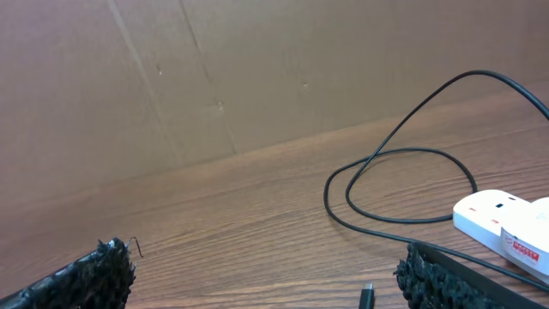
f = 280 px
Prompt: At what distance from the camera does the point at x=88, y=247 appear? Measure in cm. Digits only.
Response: 48.0

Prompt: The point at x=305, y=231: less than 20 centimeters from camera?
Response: No

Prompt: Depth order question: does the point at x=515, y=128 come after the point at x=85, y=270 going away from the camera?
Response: Yes

